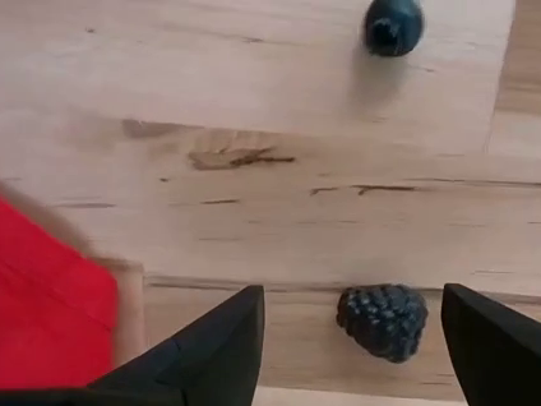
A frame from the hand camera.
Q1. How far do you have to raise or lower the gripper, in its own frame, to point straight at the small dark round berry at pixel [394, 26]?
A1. up by 6.7 centimeters

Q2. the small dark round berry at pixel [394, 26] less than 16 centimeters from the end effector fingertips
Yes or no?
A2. yes

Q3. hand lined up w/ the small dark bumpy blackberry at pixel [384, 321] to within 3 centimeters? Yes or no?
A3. yes

